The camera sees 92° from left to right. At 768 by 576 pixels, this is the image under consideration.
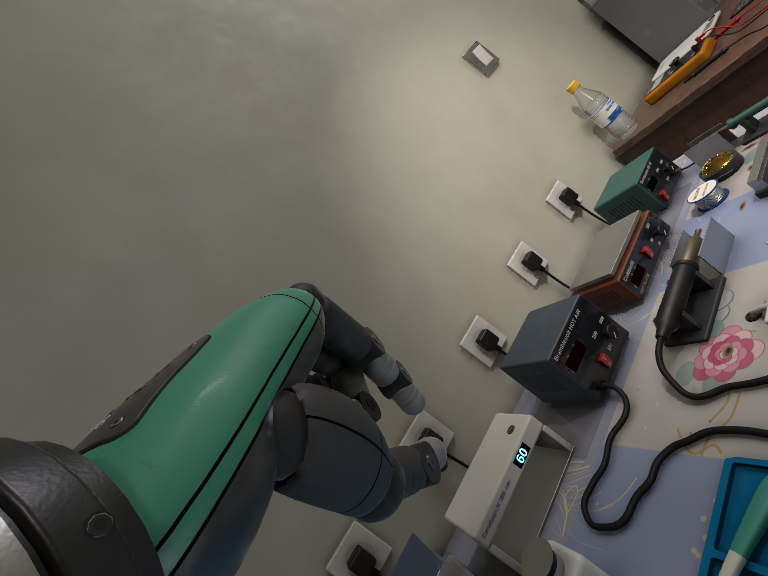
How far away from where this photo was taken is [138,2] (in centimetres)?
84.2

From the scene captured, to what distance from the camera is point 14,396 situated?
0.586 metres

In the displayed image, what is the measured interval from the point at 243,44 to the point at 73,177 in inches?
18.88

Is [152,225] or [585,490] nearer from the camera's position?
[585,490]

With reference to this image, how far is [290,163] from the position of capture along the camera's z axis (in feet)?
2.699

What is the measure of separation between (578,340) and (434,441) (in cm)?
50.9

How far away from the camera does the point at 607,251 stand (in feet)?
2.366

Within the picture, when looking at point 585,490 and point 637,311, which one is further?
point 637,311

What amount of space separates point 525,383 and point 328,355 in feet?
1.969

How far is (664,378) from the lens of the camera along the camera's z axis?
51.2cm

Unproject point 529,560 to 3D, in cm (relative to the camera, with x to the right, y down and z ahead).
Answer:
(15.2, 28.4, 38.9)

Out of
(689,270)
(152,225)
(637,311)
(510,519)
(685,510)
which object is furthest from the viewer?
(152,225)

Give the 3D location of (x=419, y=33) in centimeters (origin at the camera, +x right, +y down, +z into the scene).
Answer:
(9.9, -70.7, 103.7)

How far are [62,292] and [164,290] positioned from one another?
6.17 inches

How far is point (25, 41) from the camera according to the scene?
0.751m

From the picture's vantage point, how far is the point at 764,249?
20.09 inches

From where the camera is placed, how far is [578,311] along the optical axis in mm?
609

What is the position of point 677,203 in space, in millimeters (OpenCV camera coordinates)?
(603, -174, 768)

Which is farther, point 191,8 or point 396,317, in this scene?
point 191,8

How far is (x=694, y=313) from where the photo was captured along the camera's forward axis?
0.531 m

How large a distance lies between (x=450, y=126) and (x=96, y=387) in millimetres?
940

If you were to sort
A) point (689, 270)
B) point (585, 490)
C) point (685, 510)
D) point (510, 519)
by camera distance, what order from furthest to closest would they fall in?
point (510, 519) > point (689, 270) > point (585, 490) > point (685, 510)

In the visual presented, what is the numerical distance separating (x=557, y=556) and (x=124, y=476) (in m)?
0.454
